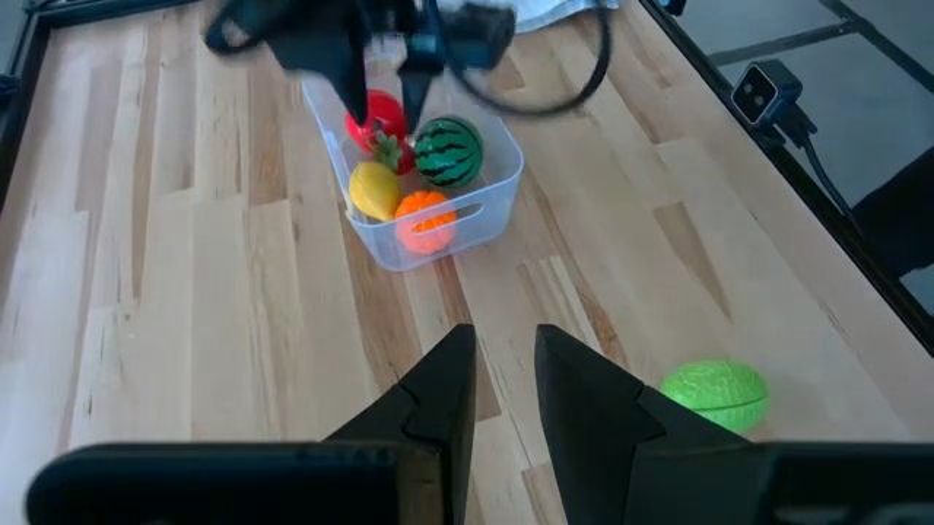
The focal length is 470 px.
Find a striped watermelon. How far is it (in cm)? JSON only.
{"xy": [448, 146], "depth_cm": 39.8}
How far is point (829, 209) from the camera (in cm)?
41.0
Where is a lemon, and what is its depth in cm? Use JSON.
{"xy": [374, 181], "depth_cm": 39.1}
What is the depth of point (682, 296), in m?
0.381
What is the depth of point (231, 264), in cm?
41.7
